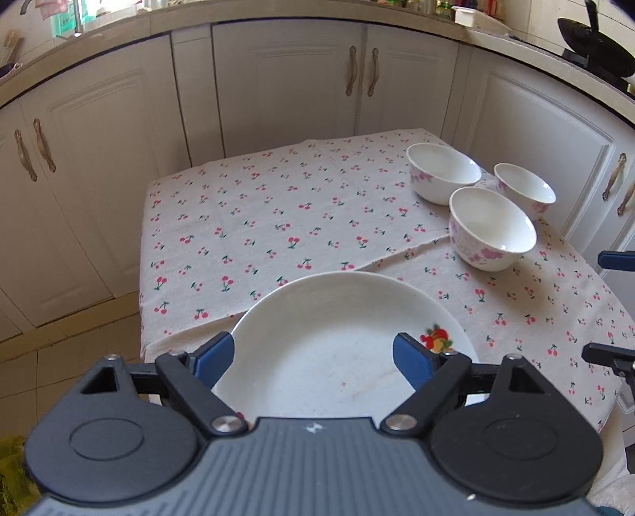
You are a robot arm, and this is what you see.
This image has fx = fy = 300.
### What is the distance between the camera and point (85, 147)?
roughly 0.476 m

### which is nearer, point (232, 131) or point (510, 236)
point (510, 236)

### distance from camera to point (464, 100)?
roughly 0.778 m

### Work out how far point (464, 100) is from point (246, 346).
roughly 1.001 m

